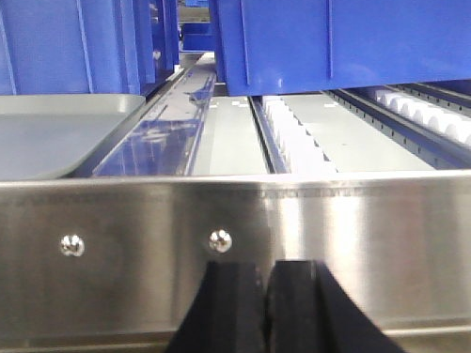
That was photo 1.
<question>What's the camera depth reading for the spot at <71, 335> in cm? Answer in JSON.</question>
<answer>{"value_cm": 19.9}</answer>
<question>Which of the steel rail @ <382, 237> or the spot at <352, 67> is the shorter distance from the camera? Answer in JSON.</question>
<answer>{"value": "steel rail @ <382, 237>"}</answer>
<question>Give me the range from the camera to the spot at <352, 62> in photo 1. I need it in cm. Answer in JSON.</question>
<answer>{"value_cm": 56.7}</answer>
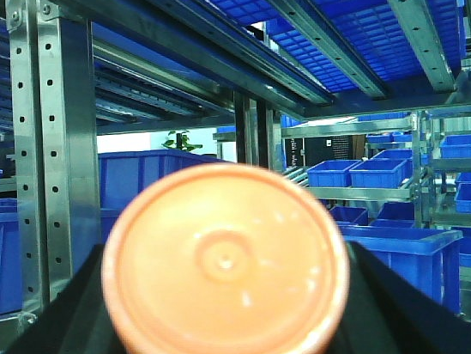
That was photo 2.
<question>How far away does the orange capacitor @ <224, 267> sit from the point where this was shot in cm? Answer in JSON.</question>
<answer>{"value_cm": 8.3}</answer>
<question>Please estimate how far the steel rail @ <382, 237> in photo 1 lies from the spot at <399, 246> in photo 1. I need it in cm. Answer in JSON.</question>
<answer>{"value_cm": 0.8}</answer>
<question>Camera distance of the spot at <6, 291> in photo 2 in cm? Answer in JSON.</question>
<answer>{"value_cm": 68.1}</answer>
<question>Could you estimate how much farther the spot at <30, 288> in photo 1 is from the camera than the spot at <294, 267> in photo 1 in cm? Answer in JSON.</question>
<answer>{"value_cm": 8.9}</answer>
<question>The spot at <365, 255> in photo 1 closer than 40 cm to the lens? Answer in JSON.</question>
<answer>{"value": true}</answer>
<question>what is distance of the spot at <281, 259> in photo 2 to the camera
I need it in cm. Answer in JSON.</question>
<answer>{"value_cm": 8.5}</answer>
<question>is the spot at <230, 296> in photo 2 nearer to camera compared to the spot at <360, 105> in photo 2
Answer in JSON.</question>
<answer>{"value": true}</answer>
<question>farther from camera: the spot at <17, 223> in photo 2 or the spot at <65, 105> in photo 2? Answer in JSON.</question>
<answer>{"value": "spot at <17, 223> in photo 2"}</answer>
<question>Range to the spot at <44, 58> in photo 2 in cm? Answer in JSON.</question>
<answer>{"value_cm": 56.3}</answer>
